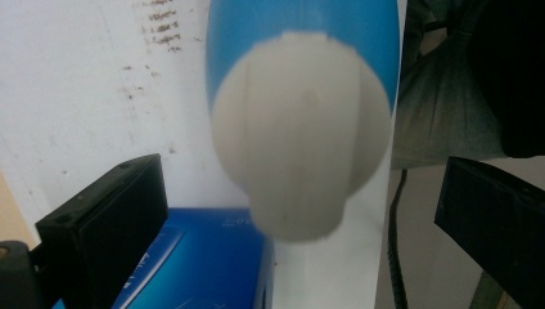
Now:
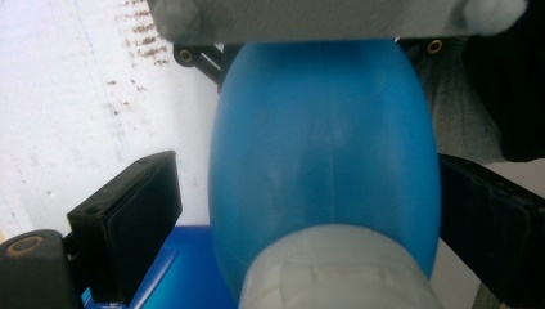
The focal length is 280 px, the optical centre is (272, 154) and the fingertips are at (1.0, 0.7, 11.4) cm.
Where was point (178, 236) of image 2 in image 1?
[182, 217]
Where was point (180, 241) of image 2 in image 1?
[186, 221]
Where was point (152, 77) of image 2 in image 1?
[166, 63]
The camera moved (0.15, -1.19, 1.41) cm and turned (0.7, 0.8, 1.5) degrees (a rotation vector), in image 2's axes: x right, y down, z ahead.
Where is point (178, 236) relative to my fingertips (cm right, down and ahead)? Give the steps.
Match in image 1: (182, 217)
Lens distortion: small
With the camera's turn undone = (182, 217) rotated by (-0.7, -0.8, -1.5) degrees = (179, 223)
Shift in y = 223 - 236 = -13 px
Pixels from centre = 223 - 154 = 69 px
Depth = (focal length · move down - pixels from centre · move ahead) / shift = (280 · (-1.19) - 69 · 1.41) / (-13) = (-333.2 - 97.29) / (-13) = -430.49 / (-13) = 33.1 cm
Right of the camera ≈ -11.3 cm
Down from the camera ≈ 9.7 cm
Offset = (right, down, depth) - fingertips = (-11.3, 9.7, 33.1) - (1.0, 0.7, 11.4) = (-12.3, 9.0, 21.7) cm
Would closing now pinch that exact spot? no
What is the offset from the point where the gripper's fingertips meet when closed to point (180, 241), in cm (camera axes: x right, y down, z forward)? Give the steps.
Match in image 1: (186, 221)
Lens distortion: small
With the camera's turn undone = (186, 221) rotated by (-0.7, -0.8, -1.5) degrees = (183, 227)
Shift in y = 227 - 241 = -14 px
Pixels from centre = 227 - 154 = 73 px
Depth = (focal length · move down - pixels from centre · move ahead) / shift = (280 · (-1.19) - 73 · 1.41) / (-14) = (-333.2 - 102.93) / (-14) = -436.13 / (-14) = 31.2 cm
Right of the camera = (x - centre x) · depth / focal length = (180 - 272) · 31.2 / 280 = -10.3 cm
Down from the camera = (y - centre y) · depth / focal length = (241 - 154) · 31.2 / 280 = 9.7 cm
Offset = (right, down, depth) - fingertips = (-10.3, 9.7, 31.2) - (1.0, 0.7, 11.4) = (-11.3, 9.0, 19.8) cm
Would closing now pinch that exact spot? no
